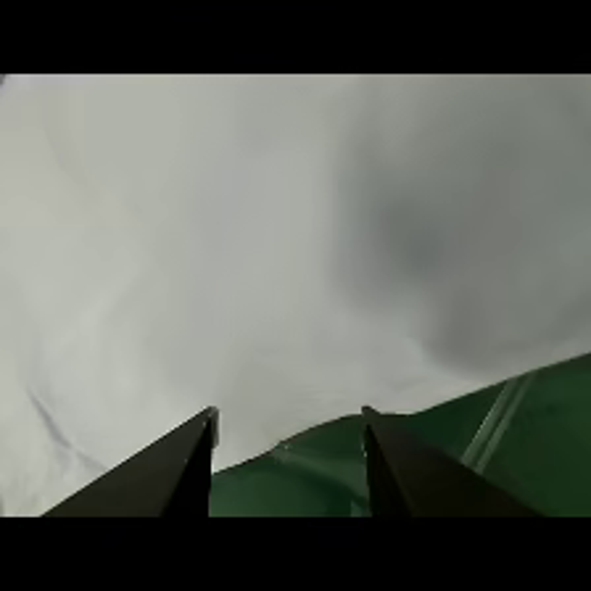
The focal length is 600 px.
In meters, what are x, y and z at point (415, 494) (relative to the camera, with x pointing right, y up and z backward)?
(0.037, -0.039, -0.140)

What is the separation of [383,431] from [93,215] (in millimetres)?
170

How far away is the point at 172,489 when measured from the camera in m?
0.15

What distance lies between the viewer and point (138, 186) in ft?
0.81

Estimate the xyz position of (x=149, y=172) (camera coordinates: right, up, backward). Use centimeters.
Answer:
(-4.3, 6.2, -23.9)

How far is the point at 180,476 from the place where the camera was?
156 mm

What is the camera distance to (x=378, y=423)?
0.586 feet

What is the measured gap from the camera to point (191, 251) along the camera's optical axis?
0.25 metres

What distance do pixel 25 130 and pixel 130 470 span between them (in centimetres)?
18.3

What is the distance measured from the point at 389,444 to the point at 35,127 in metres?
0.20

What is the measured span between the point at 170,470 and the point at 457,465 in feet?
0.23

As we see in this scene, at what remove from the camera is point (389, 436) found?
0.17 m

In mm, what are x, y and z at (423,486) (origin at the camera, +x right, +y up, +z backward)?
(38, -36, -138)

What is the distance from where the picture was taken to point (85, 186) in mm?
266

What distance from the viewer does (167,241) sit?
254mm

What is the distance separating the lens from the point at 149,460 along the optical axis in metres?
0.15
